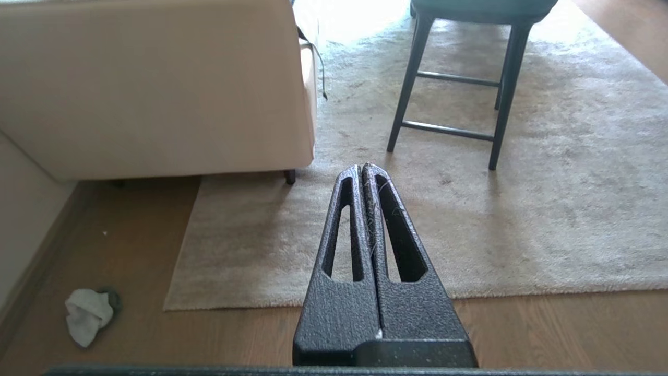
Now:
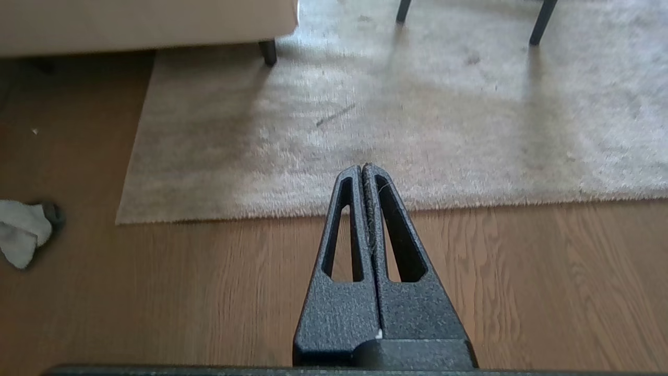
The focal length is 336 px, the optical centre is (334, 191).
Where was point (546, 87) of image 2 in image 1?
[503, 202]
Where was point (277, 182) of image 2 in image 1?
[294, 277]
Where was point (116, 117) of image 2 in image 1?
[169, 223]
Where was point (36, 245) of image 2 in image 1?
[99, 327]
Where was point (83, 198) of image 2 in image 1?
[138, 288]
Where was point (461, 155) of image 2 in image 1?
[439, 256]
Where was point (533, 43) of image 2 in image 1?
[491, 168]
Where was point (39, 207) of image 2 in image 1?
[106, 295]
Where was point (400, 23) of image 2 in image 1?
[389, 152]
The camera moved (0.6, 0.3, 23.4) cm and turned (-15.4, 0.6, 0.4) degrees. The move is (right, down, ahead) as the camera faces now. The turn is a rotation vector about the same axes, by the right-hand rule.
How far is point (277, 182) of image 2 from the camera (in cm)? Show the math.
Match in image 1: (294, 277)
Lens distortion: small
Without the rotation = (294, 277) rotated by (15.4, -0.6, -0.4) degrees = (292, 185)
Shift in x = 292 - 277 = 15 px
Pixels from centre = 292 - 334 = -42 px
Depth = (focal length * move right - pixels from centre * move ahead) / shift = (336 * 0.6 - (-42) * 23.4) / 15 = (201.6 - (-982.8)) / 15 = 1184.4 / 15 = 79.0 cm
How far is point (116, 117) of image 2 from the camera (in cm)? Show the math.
Match in image 1: (169, 223)
Lens distortion: small
Without the rotation = (169, 223) rotated by (15.4, -0.6, -0.4) degrees = (163, 133)
Shift in x = 163 - 116 = 47 px
Pixels from centre = 163 - 334 = -171 px
Depth = (focal length * move right - pixels from centre * move ahead) / shift = (336 * 0.6 - (-171) * 23.4) / 47 = (201.6 - (-4001.4)) / 47 = 4203 / 47 = 89.4 cm
